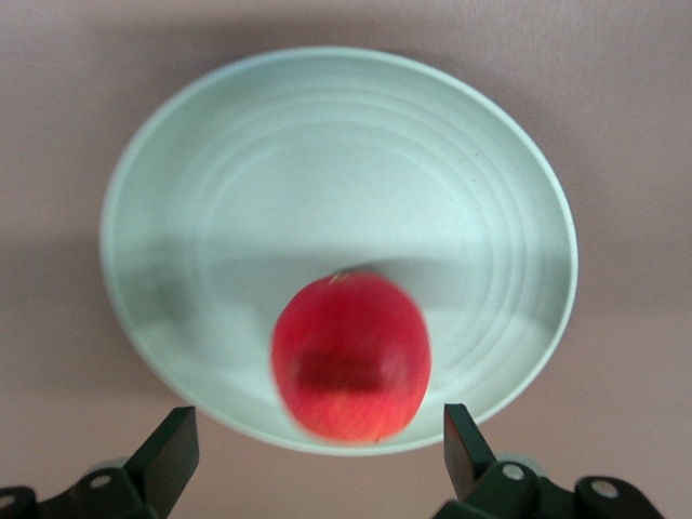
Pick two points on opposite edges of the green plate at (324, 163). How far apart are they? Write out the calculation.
True size ≈ 22.2 cm
Edges: (101, 251), (576, 251)
Apparent size = 576 − 101 = 475 px
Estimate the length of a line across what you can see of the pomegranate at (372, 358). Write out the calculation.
True size ≈ 7.1 cm
Edges: (270, 358), (430, 358)
Apparent size = 430 − 270 = 160 px
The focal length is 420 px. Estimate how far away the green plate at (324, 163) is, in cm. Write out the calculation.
Distance = focal length × true size ÷ apparent size = 420 × 22.2 ÷ 475 = 19.6 cm
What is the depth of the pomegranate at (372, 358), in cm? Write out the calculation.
Distance = focal length × true size ÷ apparent size = 420 × 7.1 ÷ 160 = 18.6 cm
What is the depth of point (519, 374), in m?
0.213
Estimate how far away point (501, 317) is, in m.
0.210
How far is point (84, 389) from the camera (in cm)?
27.7
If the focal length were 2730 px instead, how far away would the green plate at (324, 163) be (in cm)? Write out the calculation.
Distance = focal length × true size ÷ apparent size = 2730 × 22.2 ÷ 475 = 127.6 cm
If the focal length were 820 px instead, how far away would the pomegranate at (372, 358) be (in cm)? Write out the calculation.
Distance = focal length × true size ÷ apparent size = 820 × 7.1 ÷ 160 = 36.4 cm
